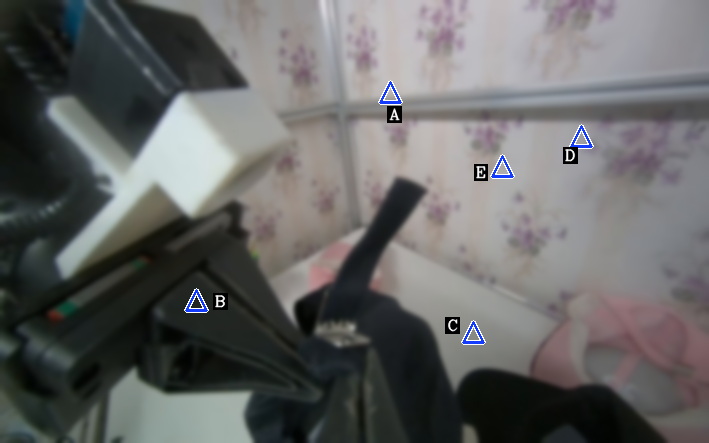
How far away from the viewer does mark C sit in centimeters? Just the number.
48.3
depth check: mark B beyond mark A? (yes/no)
No
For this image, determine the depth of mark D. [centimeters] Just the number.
40.5
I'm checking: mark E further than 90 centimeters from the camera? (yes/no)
No
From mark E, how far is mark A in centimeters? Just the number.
32.7
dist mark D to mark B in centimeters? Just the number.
55.2
